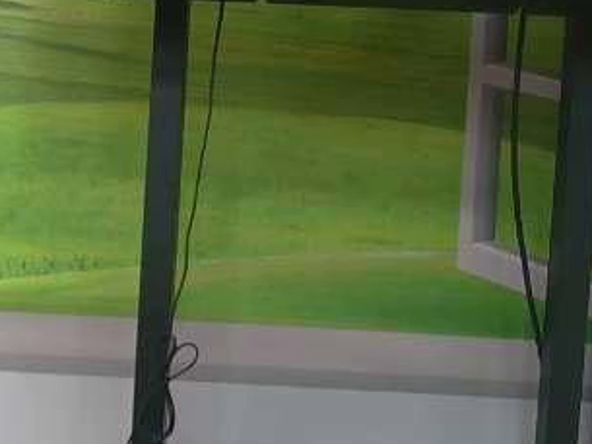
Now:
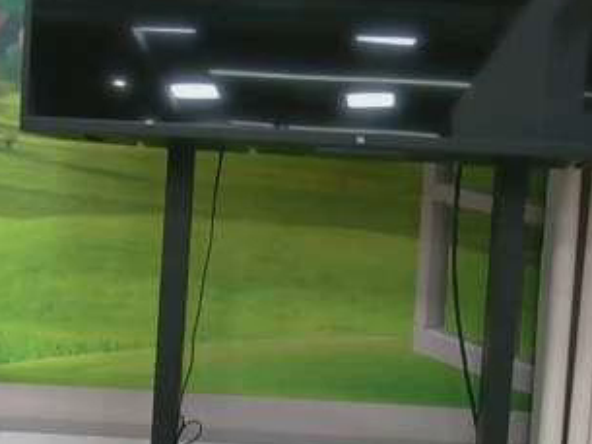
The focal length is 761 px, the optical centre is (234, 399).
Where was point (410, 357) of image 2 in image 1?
[454, 278]
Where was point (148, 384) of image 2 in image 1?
[132, 310]
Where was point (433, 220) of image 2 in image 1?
[483, 106]
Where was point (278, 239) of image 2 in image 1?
[292, 131]
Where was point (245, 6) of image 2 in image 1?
out of view
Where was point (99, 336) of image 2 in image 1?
[73, 251]
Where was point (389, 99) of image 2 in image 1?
out of view
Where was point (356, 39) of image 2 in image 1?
out of view
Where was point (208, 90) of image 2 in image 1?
out of view
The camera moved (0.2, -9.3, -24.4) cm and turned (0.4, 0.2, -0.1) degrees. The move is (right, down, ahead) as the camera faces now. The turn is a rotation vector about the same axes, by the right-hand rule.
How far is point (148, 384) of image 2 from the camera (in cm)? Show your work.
In image 1: (132, 310)
Lens distortion: small
With the camera's turn undone = (132, 310) rotated by (-0.4, -0.2, 0.1) degrees = (130, 315)
Shift in y = 315 - 384 = -69 px
Pixels from centre = 315 - 399 = -84 px
Depth = (focal length * move down - pixels from centre * move ahead) / shift = (761 * (-9.3) - (-84) * (-24.4)) / (-69) = (-7077.3 - 2049.6) / (-69) = -9126.9 / (-69) = 132.3 cm
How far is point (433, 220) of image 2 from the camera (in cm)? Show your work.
In image 1: (483, 106)
Lens distortion: small
With the camera's turn undone = (483, 106) rotated by (-0.4, -0.2, 0.1) degrees = (480, 113)
Shift in y = 113 - 220 = -107 px
Pixels from centre = 113 - 399 = -286 px
Depth = (focal length * move down - pixels from centre * move ahead) / shift = (761 * (-9.3) - (-286) * (-24.4)) / (-107) = (-7077.3 - 6978.4) / (-107) = -14055.7 / (-107) = 131.4 cm
